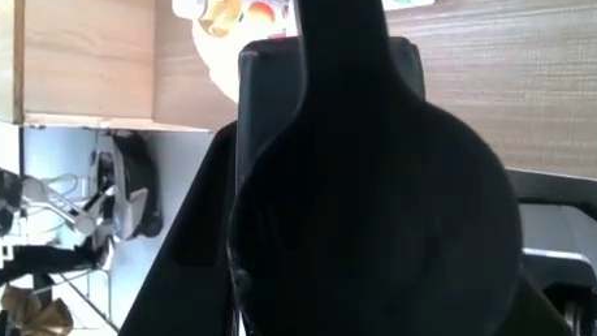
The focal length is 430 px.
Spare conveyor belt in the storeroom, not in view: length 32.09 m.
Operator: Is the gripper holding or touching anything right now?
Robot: It looks to be holding a dark, rounded object with a narrow neck-like top, though it's too dark to say what it is.
Operator: Determine whether the spot at (217, 0) or pixel (30, 70) is closer to the camera.
Robot: the spot at (217, 0)
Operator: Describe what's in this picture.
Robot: A large dark rounded shape with a narrow top fills the middle of a close-up view, with wood-grain surfaces behind it and some cluttered equipment and cables at the lower left.
Operator: Camera-to-pixel (519, 0) range? In centimetres, please.
Robot: 36.6 cm
Operator: Give the depth of pixel (414, 13) relative to the camera. In centimetres, please.
Robot: 43.8 cm
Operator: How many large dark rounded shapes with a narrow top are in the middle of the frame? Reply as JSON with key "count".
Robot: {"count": 1}
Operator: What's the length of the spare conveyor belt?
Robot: 32.09 m
Operator: What is the Euclidean distance between pixel (30, 70) and the spot at (217, 0)? In centimetres, please.
Robot: 46.3 cm
